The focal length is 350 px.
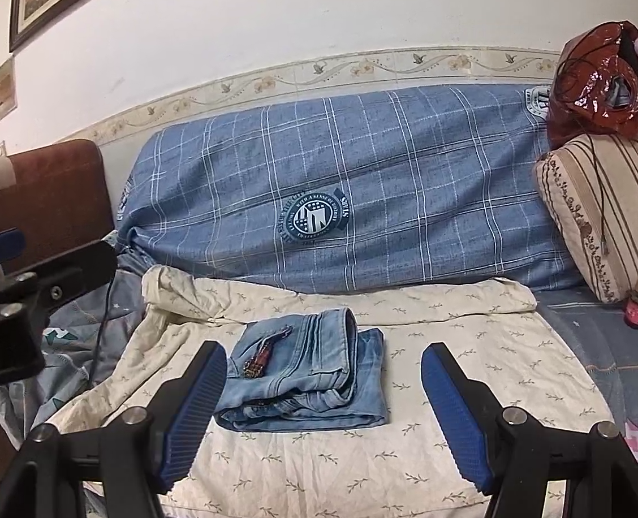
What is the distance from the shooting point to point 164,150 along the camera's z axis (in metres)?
0.84

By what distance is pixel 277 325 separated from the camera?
55.2 cm

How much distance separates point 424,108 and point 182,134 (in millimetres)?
623

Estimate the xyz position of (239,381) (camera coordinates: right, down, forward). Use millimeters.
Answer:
(-107, 167, 441)

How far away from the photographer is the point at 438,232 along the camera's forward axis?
2.293 ft

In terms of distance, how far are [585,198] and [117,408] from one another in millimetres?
883

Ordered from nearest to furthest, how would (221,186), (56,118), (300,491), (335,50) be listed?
1. (300,491)
2. (221,186)
3. (335,50)
4. (56,118)

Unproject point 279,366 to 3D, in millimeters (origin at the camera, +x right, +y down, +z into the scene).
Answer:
(-56, 154, 479)

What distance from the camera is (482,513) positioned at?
265 mm

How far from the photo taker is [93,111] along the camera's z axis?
3.478 ft

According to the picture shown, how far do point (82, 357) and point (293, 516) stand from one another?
18.42 inches

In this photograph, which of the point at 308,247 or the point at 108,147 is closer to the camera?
the point at 308,247

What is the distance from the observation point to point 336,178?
753 mm

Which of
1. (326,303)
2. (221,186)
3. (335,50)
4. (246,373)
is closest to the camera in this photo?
(246,373)

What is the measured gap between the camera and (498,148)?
66.6 centimetres

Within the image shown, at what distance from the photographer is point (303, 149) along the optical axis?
0.76 meters

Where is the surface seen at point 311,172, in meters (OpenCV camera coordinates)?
(-0.016, -0.193, 0.758)

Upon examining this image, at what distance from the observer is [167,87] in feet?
3.29

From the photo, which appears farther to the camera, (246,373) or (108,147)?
(108,147)

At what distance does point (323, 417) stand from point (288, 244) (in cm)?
41.0

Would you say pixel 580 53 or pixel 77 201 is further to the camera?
pixel 77 201

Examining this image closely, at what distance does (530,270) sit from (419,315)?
280 millimetres

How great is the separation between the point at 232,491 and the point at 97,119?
1.34 metres
